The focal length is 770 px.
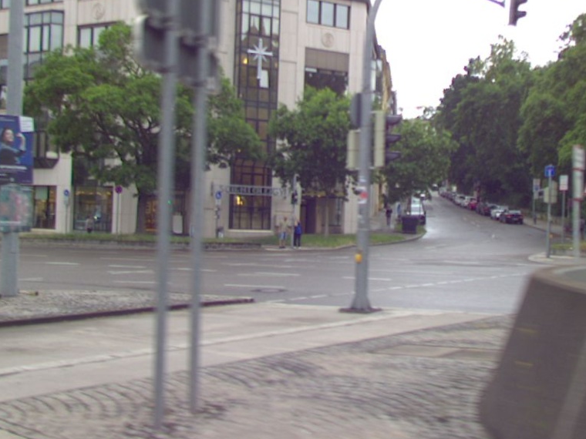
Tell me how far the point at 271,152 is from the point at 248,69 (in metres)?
7.70

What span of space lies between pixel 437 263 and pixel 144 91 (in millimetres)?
19152

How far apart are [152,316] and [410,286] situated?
838 centimetres

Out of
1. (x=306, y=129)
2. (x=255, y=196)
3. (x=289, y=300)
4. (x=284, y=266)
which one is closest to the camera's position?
(x=289, y=300)

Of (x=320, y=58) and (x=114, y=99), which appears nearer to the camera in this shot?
(x=114, y=99)

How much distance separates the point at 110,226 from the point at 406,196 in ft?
79.0

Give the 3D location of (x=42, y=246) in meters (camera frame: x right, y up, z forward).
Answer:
(-13.51, -1.41, 42.00)

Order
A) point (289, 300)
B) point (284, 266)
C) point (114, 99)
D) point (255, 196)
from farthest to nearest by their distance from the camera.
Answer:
point (255, 196), point (114, 99), point (284, 266), point (289, 300)

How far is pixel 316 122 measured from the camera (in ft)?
150

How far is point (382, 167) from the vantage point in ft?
42.3

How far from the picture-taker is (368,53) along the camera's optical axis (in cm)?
1301

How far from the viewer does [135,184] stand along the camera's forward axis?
133ft

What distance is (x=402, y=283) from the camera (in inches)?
745

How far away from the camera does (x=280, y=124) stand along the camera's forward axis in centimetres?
4779

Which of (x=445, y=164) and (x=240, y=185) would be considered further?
(x=445, y=164)

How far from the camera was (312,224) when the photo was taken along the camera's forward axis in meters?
59.3

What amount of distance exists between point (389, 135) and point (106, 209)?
42.9 metres

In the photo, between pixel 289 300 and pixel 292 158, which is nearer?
pixel 289 300

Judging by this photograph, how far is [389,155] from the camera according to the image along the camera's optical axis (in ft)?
41.7

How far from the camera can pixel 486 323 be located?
400 inches

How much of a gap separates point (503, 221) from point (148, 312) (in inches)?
2608

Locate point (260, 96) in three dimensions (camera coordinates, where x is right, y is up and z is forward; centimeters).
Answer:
(-235, 871, 5591)

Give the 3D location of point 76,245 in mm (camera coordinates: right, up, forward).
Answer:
(-11388, -1339, 41068)
